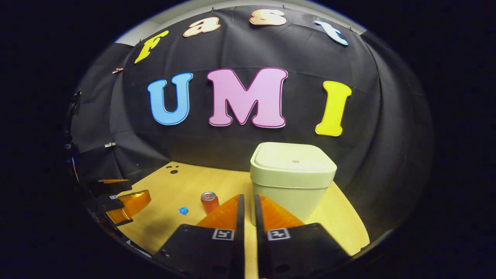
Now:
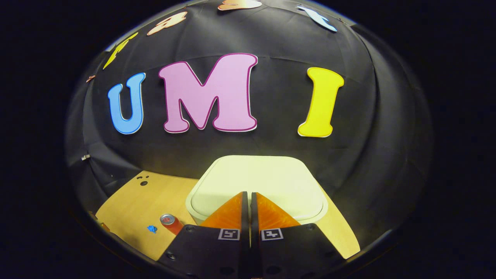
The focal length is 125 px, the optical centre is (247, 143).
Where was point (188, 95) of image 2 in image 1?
[233, 96]
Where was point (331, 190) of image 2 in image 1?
[341, 186]
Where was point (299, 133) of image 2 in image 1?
[316, 131]
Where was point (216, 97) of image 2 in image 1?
[256, 101]
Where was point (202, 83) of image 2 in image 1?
[245, 89]
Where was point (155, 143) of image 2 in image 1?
[195, 134]
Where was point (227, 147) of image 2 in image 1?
[260, 139]
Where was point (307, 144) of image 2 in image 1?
[322, 141]
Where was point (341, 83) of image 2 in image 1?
[349, 93]
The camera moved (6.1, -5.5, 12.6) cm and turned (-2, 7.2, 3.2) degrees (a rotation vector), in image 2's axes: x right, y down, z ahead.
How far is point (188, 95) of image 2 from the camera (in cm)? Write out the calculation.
Same point in image 1: (233, 96)
Lens distortion: too large to triangulate
Depth ≈ 34.6 cm
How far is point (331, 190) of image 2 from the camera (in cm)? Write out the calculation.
Same point in image 1: (341, 186)
Lens distortion: too large to triangulate
Depth ≈ 59.9 cm
